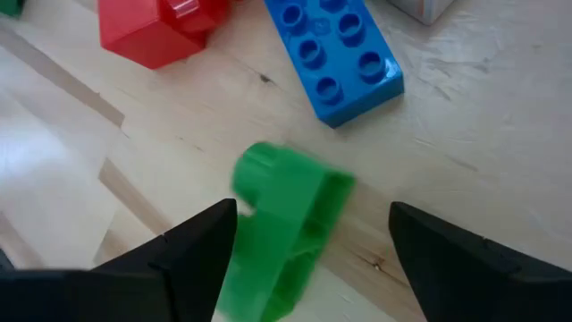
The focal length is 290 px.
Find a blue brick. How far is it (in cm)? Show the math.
Position in the image: (350, 74)
Edges: (295, 66), (376, 28)
Size in the image = sqrt((376 - 295)^2 + (66 - 28)^2) = 89 px
Real size: about 3.1 cm
Distance from the camera = focal length * real size / size in the image = 290 * 3.1 / 89 = 10.1 cm
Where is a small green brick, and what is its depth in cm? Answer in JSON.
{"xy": [295, 190], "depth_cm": 10.2}
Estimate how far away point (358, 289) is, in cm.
11.5
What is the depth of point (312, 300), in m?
0.122
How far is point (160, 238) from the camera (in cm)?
7.3
